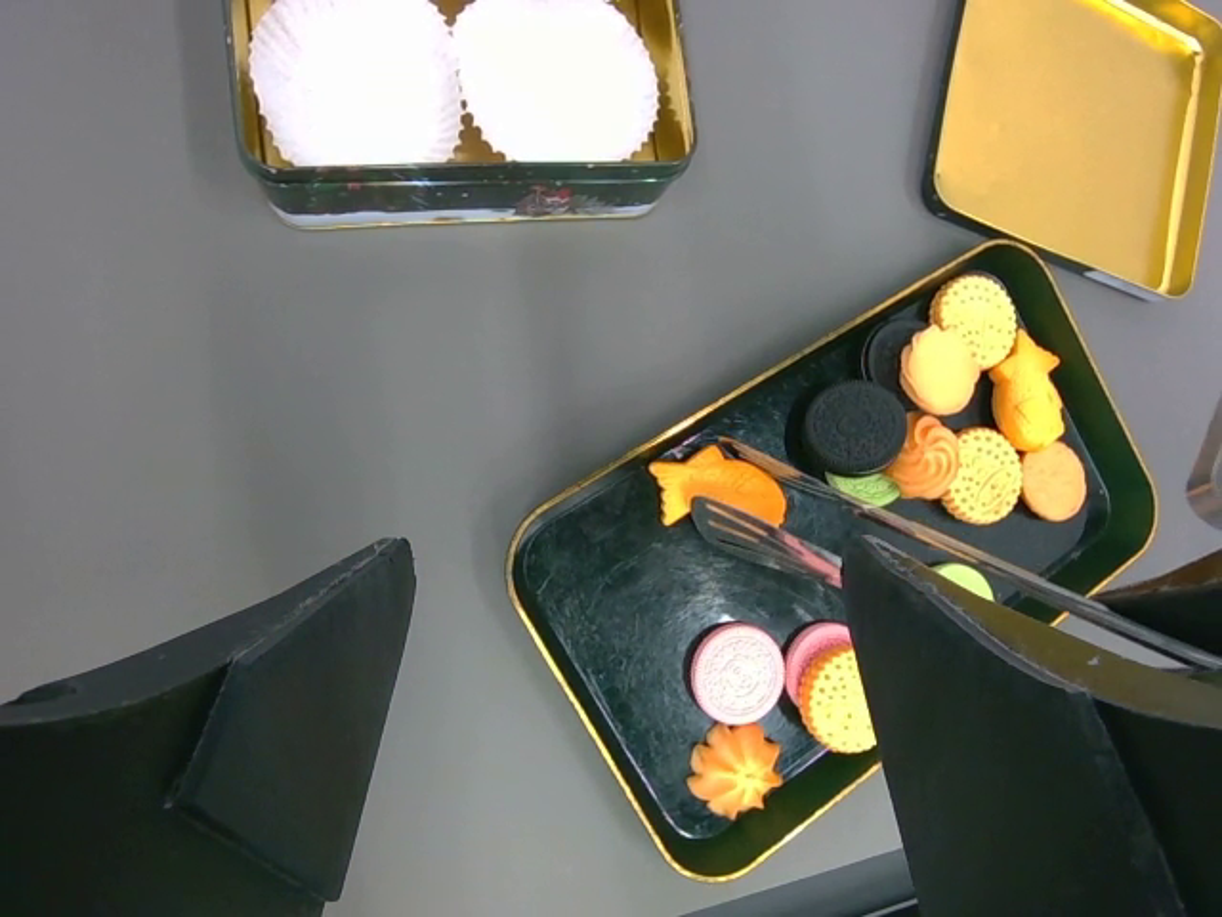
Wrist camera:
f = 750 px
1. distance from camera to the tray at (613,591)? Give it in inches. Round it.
13 inches
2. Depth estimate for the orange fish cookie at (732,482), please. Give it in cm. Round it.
33 centimetres
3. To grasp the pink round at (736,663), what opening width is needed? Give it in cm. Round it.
4 centimetres
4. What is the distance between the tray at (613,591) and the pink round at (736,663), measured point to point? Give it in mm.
64 millimetres
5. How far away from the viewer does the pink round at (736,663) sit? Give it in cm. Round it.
33 centimetres
